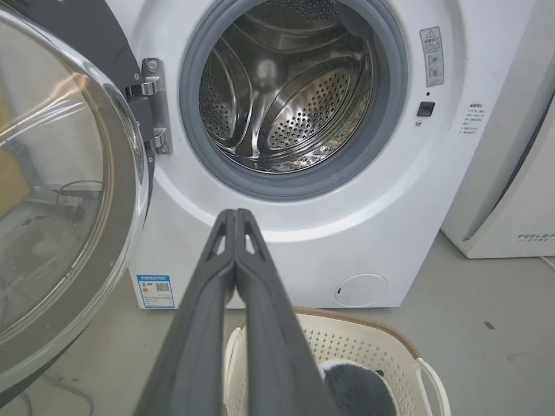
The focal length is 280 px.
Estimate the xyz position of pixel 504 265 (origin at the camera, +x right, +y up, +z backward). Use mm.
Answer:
(663, -169, -888)

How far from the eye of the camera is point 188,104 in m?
0.399

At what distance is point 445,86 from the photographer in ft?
1.418

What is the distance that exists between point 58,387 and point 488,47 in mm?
901

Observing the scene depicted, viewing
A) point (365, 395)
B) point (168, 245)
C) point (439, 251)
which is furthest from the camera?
point (439, 251)

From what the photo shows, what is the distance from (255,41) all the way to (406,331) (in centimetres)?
76.5

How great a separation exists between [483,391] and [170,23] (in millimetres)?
832

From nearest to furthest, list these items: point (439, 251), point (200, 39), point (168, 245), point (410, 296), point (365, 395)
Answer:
point (200, 39) → point (365, 395) → point (168, 245) → point (410, 296) → point (439, 251)

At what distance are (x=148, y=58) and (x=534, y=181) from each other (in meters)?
0.887

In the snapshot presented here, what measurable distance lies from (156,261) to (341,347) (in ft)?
1.247

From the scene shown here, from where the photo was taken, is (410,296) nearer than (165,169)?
No

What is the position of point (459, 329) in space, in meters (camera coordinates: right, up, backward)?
(0.417, -0.280, -0.695)

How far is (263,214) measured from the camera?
1.700ft

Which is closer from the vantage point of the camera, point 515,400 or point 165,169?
point 165,169

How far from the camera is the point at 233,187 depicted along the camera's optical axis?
0.486 metres

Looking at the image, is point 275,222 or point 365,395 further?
point 275,222

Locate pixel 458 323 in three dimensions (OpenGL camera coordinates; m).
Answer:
(0.422, -0.272, -0.705)

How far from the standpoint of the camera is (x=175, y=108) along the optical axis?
40.0cm

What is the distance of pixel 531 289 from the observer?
814mm

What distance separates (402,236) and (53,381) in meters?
0.728

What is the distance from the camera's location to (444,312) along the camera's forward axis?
0.728 metres

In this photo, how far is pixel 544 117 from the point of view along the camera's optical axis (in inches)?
26.07

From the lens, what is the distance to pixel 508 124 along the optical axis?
28.52 inches
